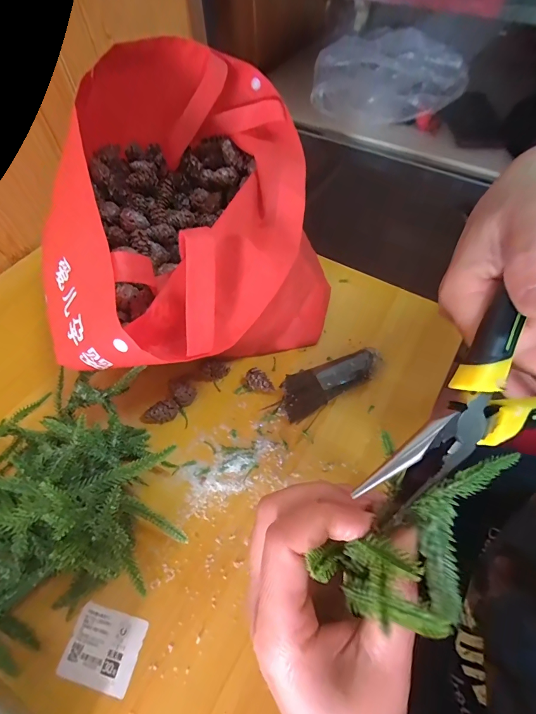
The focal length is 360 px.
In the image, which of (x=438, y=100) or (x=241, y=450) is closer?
(x=241, y=450)

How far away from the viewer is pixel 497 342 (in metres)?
0.149

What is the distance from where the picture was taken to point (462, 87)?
0.529m

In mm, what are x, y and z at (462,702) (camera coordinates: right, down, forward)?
(133, 236, 245)

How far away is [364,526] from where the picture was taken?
0.463 feet

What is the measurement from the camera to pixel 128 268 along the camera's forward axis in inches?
10.74

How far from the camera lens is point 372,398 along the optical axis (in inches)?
15.74

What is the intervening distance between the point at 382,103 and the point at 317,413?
0.542 metres

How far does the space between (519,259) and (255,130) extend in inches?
16.27

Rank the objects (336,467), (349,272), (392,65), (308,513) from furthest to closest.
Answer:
(392,65) > (349,272) > (336,467) > (308,513)

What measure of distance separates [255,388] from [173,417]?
9.4 centimetres

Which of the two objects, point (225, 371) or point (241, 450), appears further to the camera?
point (225, 371)

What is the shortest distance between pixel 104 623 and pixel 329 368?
307mm

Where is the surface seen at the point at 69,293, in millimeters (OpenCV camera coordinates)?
(-166, -53, 300)

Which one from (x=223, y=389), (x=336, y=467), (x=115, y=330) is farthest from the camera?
(x=223, y=389)

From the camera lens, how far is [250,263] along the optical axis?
1.061 ft

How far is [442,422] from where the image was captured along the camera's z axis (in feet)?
0.469

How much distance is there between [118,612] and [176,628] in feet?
0.168

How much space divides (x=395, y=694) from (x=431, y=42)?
76.6 cm

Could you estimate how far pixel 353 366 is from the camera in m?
0.393

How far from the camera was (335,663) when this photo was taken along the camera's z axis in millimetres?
136

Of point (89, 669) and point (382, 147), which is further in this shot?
point (382, 147)

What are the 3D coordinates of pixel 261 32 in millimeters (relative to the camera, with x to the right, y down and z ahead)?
(-13, -656, 723)
